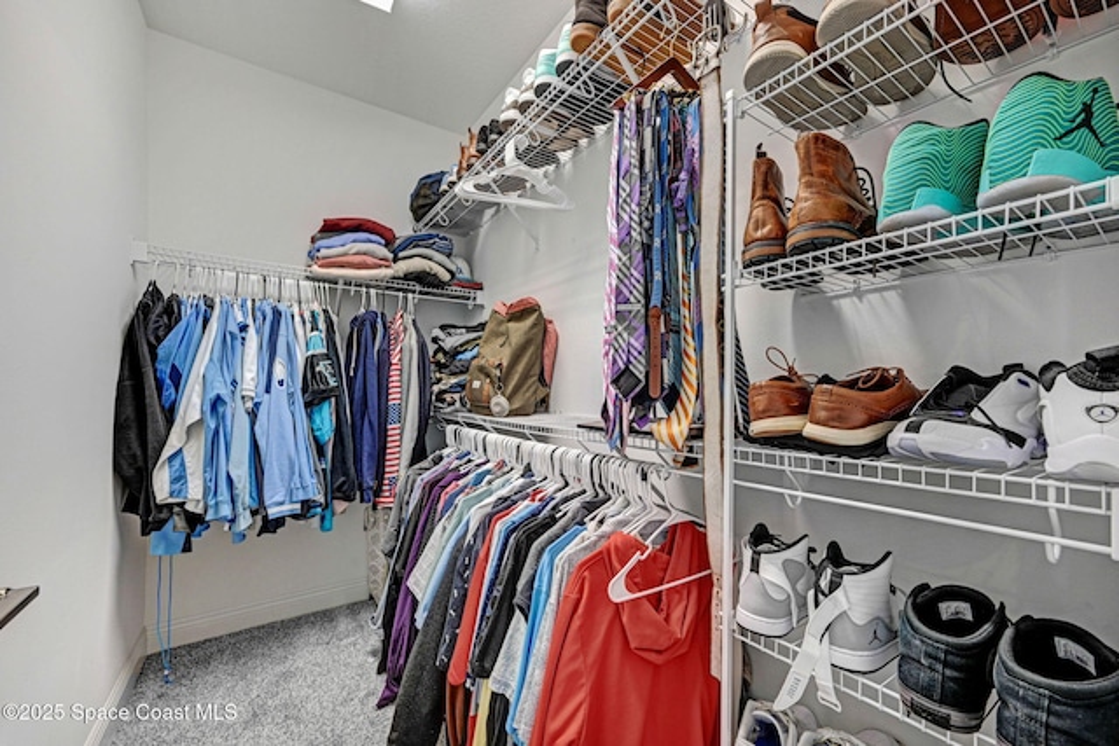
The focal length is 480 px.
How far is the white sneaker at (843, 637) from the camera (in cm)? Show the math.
Edges: (888, 550), (836, 710)
Physical size across the line of sight ~ 26.1 cm
Apparent size = sqrt((888 - 836)**2 + (710 - 550)**2) = 168 px
Distance = focal length * physical size / apparent size = 480 * 26.1 / 168 = 74.6 cm
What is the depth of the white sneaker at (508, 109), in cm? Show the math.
Edges: (516, 88), (504, 132)
Physical size across the line of sight ~ 17.0 cm
Apparent size = sqrt((516 - 504)**2 + (132 - 88)**2) = 46 px
Distance = focal length * physical size / apparent size = 480 * 17.0 / 46 = 177.4 cm
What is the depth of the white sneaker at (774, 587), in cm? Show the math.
Edges: (764, 523), (752, 633)
Physical size across the line of sight ~ 19.4 cm
Apparent size = sqrt((764 - 752)**2 + (633 - 523)**2) = 111 px
Distance = focal length * physical size / apparent size = 480 * 19.4 / 111 = 83.9 cm
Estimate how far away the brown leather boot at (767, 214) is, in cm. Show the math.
Edges: (761, 145), (753, 267)
Physical size across the line of sight ~ 23.6 cm
Apparent size = sqrt((761 - 753)**2 + (267 - 145)**2) = 122 px
Distance = focal length * physical size / apparent size = 480 * 23.6 / 122 = 92.9 cm
